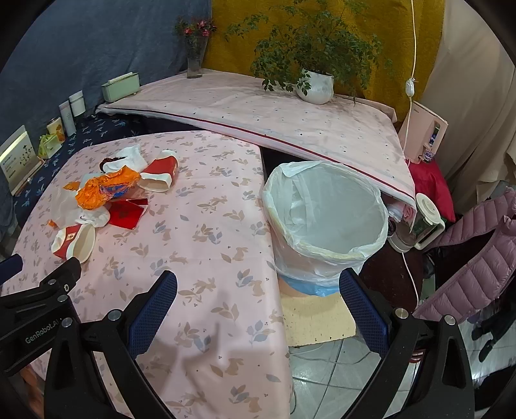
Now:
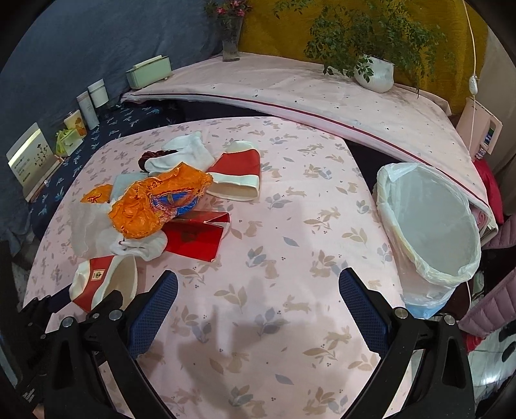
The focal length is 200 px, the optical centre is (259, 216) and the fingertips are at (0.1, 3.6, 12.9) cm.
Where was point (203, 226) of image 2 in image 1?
[133, 208]
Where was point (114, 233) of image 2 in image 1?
[78, 212]
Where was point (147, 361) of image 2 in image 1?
[85, 295]
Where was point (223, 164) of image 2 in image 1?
[152, 167]
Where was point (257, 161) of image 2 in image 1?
[172, 164]
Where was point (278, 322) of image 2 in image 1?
[164, 268]
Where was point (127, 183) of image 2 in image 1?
[89, 178]
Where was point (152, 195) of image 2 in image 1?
[102, 185]
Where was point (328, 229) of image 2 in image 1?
[214, 210]
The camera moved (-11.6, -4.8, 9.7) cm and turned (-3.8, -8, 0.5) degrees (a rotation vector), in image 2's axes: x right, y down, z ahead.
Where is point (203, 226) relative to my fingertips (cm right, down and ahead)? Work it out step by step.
Same point in image 1: (133, 208)
Lens distortion: too large to triangulate
Estimated depth ~ 24.7 cm
Right of the camera ~ -7.1 cm
Down from the camera ~ 1.2 cm
From the fingertips = (right, down, depth) - fingertips = (-7.1, 1.2, 24.7) - (0.1, 3.6, 12.9) = (-7.2, -2.4, 11.8) cm
If I closed now, would that point be between the fingertips? no
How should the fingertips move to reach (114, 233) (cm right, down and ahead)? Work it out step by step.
Same point in image 1: (78, 212)
Lens distortion: too large to triangulate
Estimated depth ~ 22.5 cm
Right of the camera ~ -20.3 cm
Down from the camera ~ 2.4 cm
From the fingertips = (right, down, depth) - fingertips = (-20.3, 2.4, 22.5) - (0.1, 3.6, 12.9) = (-20.4, -1.2, 9.6) cm
If I closed now, would that point be between the fingertips? no
